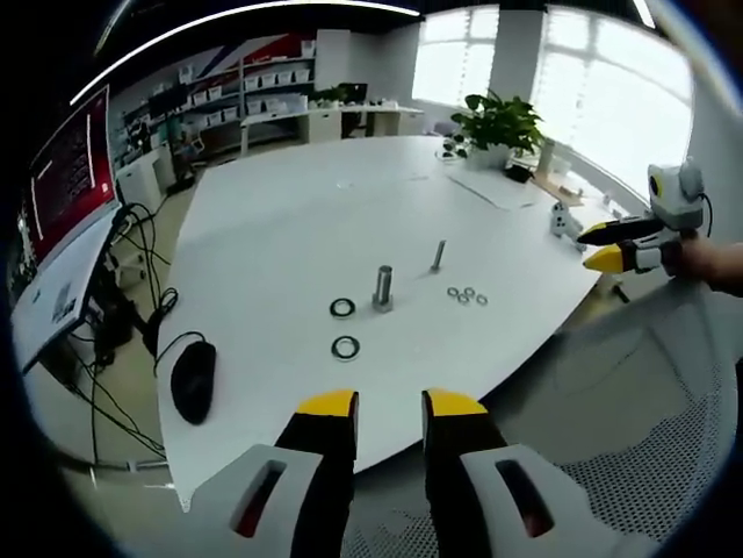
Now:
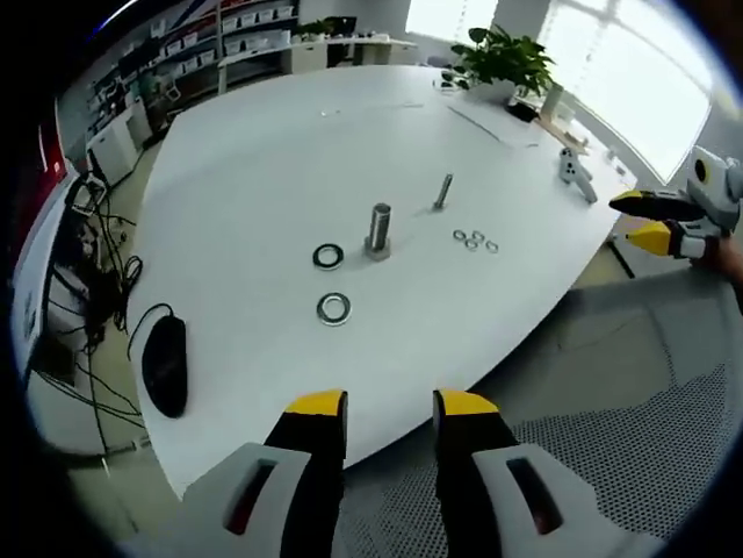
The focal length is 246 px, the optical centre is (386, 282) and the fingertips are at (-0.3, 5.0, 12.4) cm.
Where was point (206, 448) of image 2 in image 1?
[219, 452]
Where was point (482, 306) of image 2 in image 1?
[472, 348]
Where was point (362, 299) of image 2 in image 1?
[370, 342]
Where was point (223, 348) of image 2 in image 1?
[248, 371]
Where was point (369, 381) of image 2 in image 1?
[374, 407]
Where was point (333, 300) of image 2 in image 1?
[345, 341]
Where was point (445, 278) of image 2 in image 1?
[439, 326]
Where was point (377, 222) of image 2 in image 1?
[382, 280]
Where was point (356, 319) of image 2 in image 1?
[365, 357]
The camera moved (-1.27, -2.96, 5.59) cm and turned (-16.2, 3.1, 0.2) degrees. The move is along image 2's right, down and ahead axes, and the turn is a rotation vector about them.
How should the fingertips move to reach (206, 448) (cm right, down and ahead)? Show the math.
Match in image 1: (219, 452)
Lens distortion: noticeable, but triangulation still works here
Corrected for the turn = (219, 452) rotated by (16.2, -3.1, -0.2) degrees = (224, 369)
Disparity in y = 369 - 448 = -79 px
Pixels from centre = 369 - 282 = 87 px
Depth = (focal length * move down - pixels from centre * move ahead) / disparity = (246 * (-2.96) - 87 * 5.59) / (-79) = (-728.16 - 486.33) / (-79) = -1214.49 / (-79) = 15.4 cm
Right of the camera ~ -18.3 cm
Down from the camera ~ 16.7 cm
Offset = (right, down, depth) - fingertips = (-18.3, 16.7, 15.4) - (-0.3, 5.0, 12.4) = (-18.0, 11.7, 3.0) cm
Between the fingers? no
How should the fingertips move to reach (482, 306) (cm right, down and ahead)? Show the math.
Match in image 1: (472, 348)
Lens distortion: too large to triangulate
Depth by eye ~ 26.4 cm
Right of the camera ~ 10.9 cm
Down from the camera ~ 2.7 cm
Offset = (right, down, depth) - fingertips = (10.9, 2.7, 26.4) - (-0.3, 5.0, 12.4) = (11.2, -2.3, 14.0) cm
Between the fingers? no
